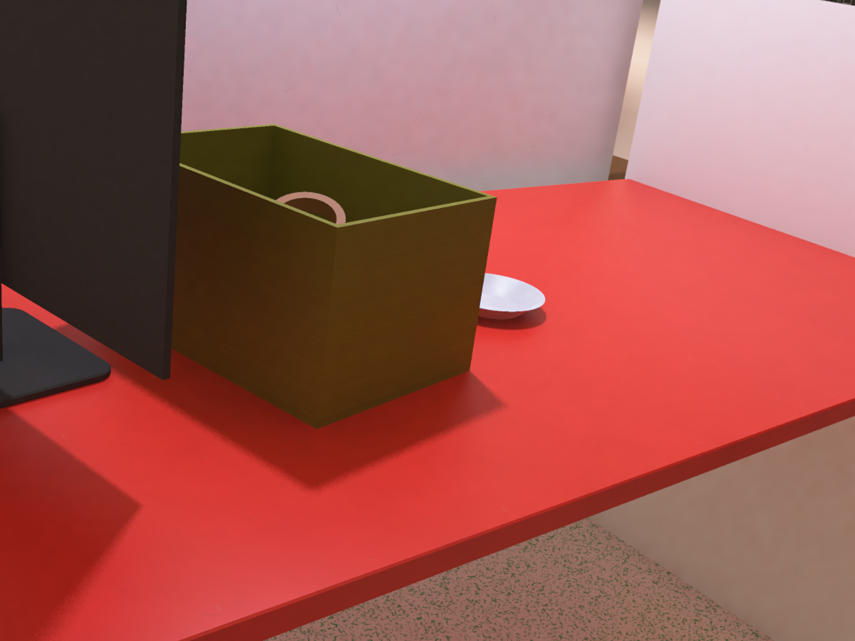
Operator: Estimate the camera's range to the spot at (822,152).
Robot: 206 centimetres
Operator: What's the 3D distance the spot at (480,337) to the spot at (822,152)?
Robot: 102 centimetres
Operator: Determine whether the spot at (480,337) is positioned farther from the camera than the spot at (641,201). Yes or no?
Robot: No
Operator: Measure the straight-line distance from the spot at (457,310) to the spot at (811,543).
Robot: 132 centimetres
